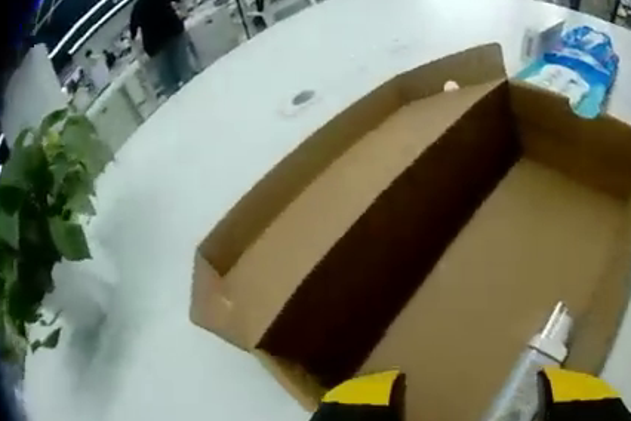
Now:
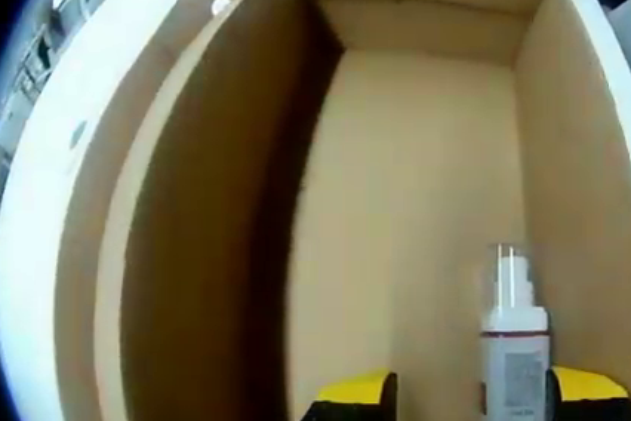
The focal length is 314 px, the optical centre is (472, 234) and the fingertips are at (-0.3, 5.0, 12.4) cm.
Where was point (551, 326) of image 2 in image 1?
[565, 361]
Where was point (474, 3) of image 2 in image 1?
[607, 153]
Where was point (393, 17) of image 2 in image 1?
[556, 145]
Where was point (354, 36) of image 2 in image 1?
[529, 147]
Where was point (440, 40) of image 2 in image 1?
[581, 171]
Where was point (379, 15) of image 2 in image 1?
[548, 141]
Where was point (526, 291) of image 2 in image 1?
[563, 335]
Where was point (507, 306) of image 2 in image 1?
[547, 336]
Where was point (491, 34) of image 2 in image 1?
[613, 176]
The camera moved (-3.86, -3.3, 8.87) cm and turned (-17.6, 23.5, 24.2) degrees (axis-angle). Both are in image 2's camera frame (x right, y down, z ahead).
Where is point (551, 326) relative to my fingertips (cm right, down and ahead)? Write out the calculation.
Same point in image 1: (565, 361)
Lens distortion: too large to triangulate
Estimated depth ≈ 13.5 cm
Right of the camera ≈ 3.6 cm
Down from the camera ≈ 4.2 cm
From the fingertips = (right, down, depth) − fingertips = (3.6, 4.2, 13.5) − (-0.3, 5.0, 12.4) = (3.9, -0.8, 1.1) cm
Between the fingers? maybe
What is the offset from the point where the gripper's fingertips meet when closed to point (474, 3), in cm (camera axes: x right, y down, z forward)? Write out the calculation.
Same point in image 1: (607, 153)
Lens distortion: too large to triangulate
Estimated depth ≈ 15.3 cm
Right of the camera ≈ 0.1 cm
Down from the camera ≈ -14.0 cm
From the fingertips = (right, down, depth) − fingertips = (0.1, -14.0, 15.3) − (-0.3, 5.0, 12.4) = (0.4, -19.0, 2.9) cm
Between the fingers? no
